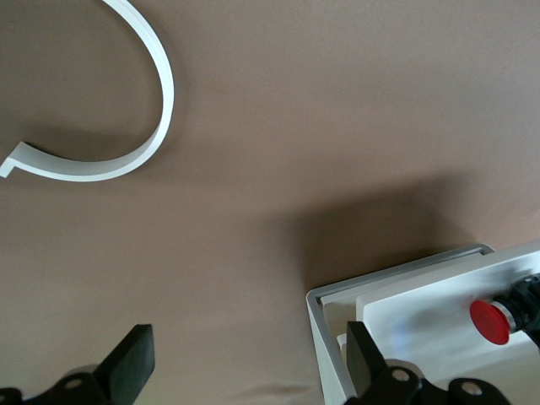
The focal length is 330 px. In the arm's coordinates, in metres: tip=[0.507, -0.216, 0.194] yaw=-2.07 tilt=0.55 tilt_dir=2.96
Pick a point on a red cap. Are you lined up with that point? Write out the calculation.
Red cap: at (490, 321)
Going straight down, the gripper lands at: (222, 156)
Offset right in the picture: about 0.233 m
Offset up in the picture: about -0.129 m
Picture right, in the arm's axes = (cos(yaw), sin(yaw)) = (cos(-2.07), sin(-2.07)) = (-0.479, -0.878)
Picture up, in the arm's axes = (-sin(yaw), cos(yaw)) = (0.878, -0.479)
Move = offset right * picture right + offset up * picture up = 0.233 * (-0.479, -0.878) + (-0.129) * (0.878, -0.479) = (-0.225, -0.143) m
New position = tip + move = (0.507, -0.216) + (-0.225, -0.143) = (0.282, -0.359) m
Distance to move = sqrt((-0.225)^2 + (-0.143)^2) = 0.267 m
Lined up (within 0.02 m)? 0.267 >= 0.02, so no
